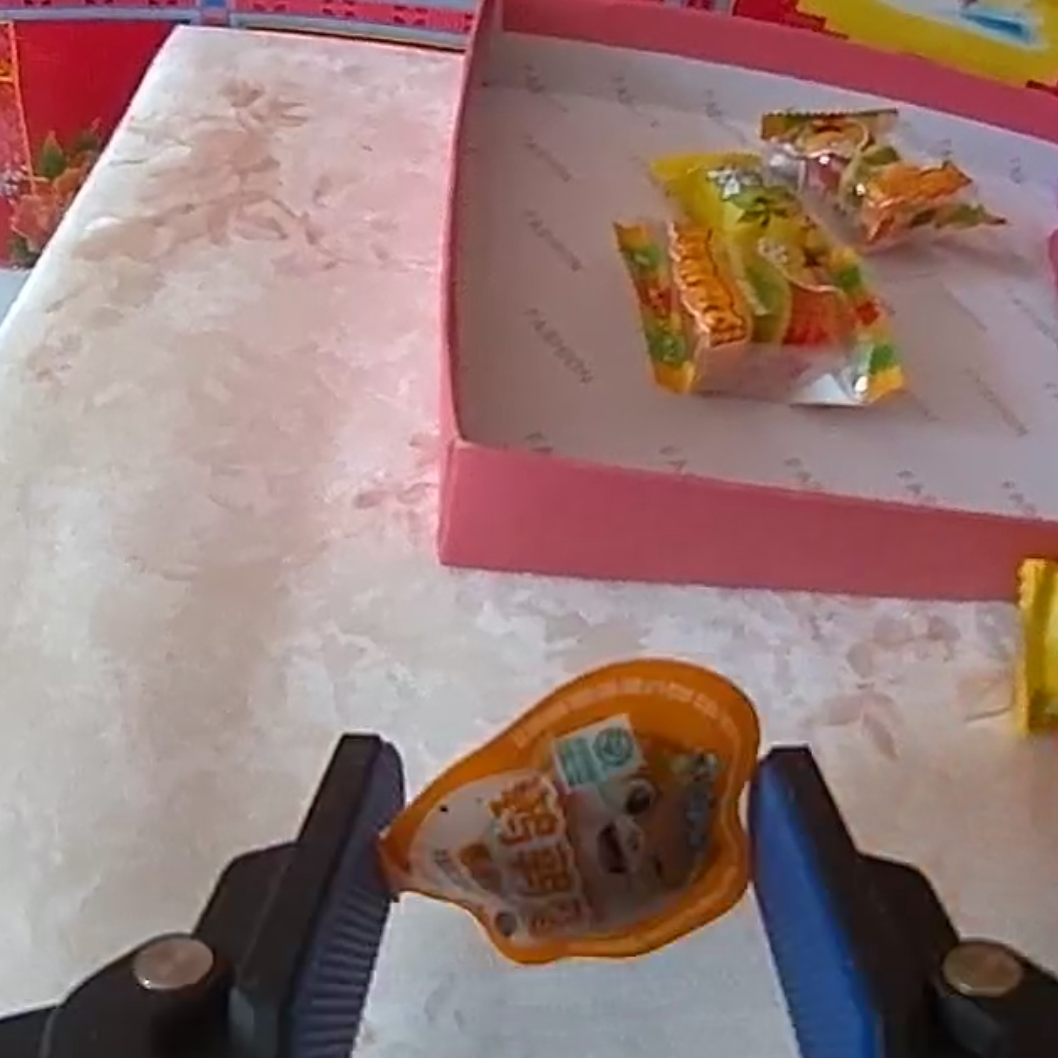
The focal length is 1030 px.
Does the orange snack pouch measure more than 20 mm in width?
yes

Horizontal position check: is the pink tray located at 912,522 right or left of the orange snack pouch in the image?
right

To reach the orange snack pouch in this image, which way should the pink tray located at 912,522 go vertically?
down

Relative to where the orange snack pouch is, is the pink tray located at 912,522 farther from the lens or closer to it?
farther

